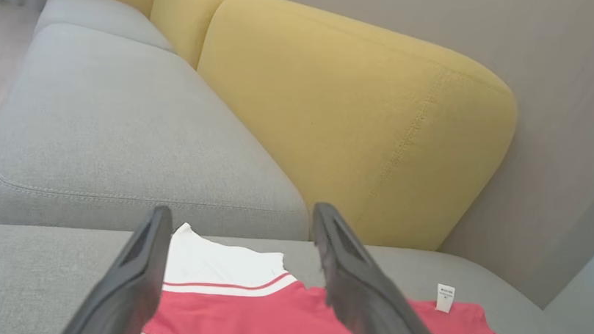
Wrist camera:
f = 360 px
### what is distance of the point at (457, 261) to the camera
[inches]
26.9 inches

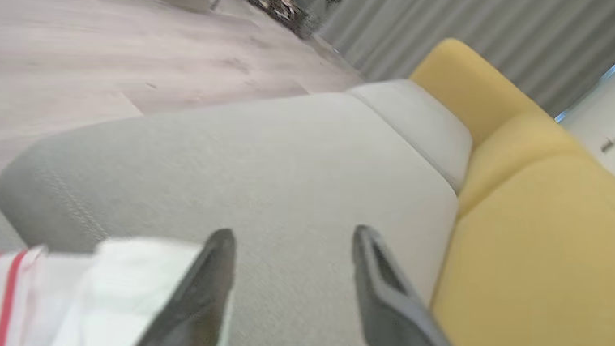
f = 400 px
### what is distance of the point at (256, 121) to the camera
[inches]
30.2 inches

